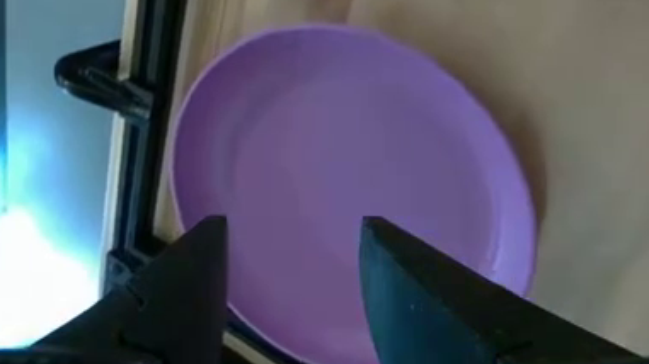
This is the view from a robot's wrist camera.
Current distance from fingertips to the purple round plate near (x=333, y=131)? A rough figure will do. 187 mm
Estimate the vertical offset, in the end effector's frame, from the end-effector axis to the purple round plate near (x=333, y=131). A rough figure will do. 37 mm down
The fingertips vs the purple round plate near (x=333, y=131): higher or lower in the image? lower
